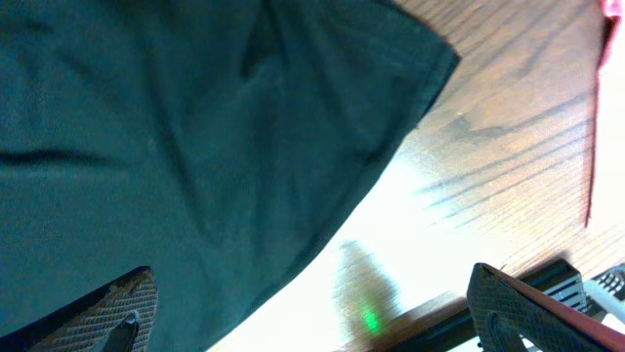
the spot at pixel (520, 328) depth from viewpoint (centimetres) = 7.1
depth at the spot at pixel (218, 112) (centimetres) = 18.2
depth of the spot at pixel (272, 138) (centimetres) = 19.6
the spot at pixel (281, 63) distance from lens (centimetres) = 17.5
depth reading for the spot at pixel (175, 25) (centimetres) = 15.7
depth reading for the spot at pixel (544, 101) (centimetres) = 21.6
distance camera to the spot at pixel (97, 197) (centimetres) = 19.3
